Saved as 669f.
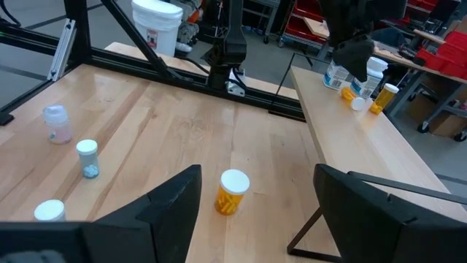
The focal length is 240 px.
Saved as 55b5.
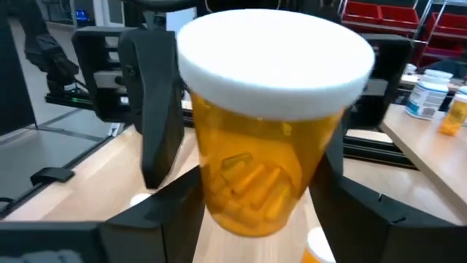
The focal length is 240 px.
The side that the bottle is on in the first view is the left.
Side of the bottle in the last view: right.
